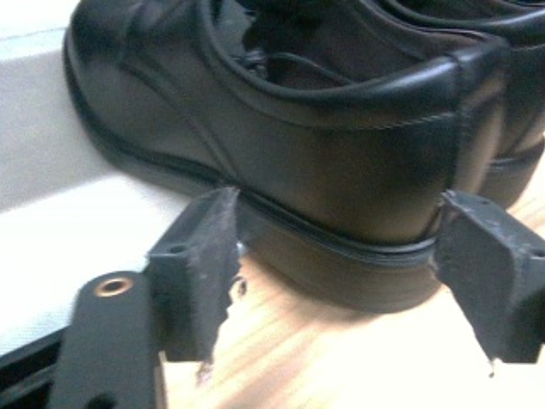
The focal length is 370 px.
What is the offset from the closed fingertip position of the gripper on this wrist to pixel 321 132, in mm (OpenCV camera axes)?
(-4, -31, 6)

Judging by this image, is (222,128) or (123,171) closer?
(222,128)

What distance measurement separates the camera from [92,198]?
203mm

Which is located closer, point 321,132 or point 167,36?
point 321,132

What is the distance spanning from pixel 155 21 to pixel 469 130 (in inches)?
5.06

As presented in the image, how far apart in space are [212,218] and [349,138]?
5.4 centimetres

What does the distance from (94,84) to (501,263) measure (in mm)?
197

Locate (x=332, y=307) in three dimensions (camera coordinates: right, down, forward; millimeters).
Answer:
(29, 49, 172)

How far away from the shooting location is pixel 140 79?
0.558 feet

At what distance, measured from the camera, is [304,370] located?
0.510 feet

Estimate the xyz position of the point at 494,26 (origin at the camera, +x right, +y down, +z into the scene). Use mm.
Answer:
(76, -61, 119)

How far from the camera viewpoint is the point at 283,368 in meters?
0.156

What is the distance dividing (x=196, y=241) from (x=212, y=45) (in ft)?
0.286

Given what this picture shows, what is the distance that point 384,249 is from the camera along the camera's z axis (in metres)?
0.132

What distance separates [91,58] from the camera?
7.41 inches

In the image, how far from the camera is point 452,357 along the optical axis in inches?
6.28

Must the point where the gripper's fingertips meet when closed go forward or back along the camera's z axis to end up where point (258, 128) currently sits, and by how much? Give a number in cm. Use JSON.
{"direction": "forward", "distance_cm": 2.3}

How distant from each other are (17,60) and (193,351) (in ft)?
0.917

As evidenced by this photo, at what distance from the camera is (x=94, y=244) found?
0.186m

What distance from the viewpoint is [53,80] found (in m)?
0.258

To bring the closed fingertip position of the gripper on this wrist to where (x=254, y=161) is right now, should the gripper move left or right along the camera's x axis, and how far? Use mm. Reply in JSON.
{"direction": "left", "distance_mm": 26}

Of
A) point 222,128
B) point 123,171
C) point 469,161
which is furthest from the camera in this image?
point 123,171

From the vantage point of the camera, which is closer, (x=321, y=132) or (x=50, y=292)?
(x=321, y=132)

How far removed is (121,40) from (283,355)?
15.6cm

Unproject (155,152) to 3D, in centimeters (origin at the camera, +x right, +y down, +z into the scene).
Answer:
(-5.7, -2.6, 18.9)

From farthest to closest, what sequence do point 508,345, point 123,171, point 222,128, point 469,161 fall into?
point 123,171, point 222,128, point 469,161, point 508,345

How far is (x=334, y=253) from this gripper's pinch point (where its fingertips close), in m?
0.031
